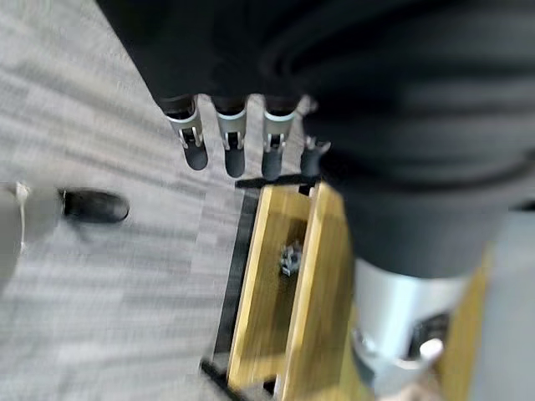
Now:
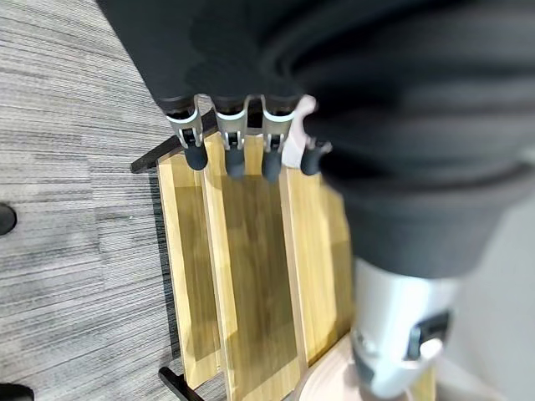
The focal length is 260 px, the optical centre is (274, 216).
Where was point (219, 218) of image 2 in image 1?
[313, 246]
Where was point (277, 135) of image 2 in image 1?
on the gripper
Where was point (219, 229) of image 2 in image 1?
[311, 254]
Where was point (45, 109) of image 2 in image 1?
hidden
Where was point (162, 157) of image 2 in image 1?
[275, 186]
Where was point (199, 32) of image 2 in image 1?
on the gripper
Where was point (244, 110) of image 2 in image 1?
on the gripper
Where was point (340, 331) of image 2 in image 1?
hidden
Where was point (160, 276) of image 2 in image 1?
[227, 277]
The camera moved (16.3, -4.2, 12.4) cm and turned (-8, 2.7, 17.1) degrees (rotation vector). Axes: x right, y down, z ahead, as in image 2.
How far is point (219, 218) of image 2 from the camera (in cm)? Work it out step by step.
Match in image 1: (313, 246)
Lens distortion: small
Without the rotation = (313, 246) rotated by (8, -2.7, -17.1) degrees = (302, 199)
Parallax in x = 302 - 219 = 83 px
Pixels from centre = 302 - 274 = 28 px
Depth = (focal length * move right - pixels from centre * move ahead) / parallax = (260 * 16.3 - 28 * 12.4) / 83 = (4238 - 347.2) / 83 = 3890.8 / 83 = 46.9 cm
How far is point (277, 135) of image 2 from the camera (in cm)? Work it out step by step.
Match in image 1: it moves with the camera, so can't triangulate
Estimated depth: about 13.9 cm
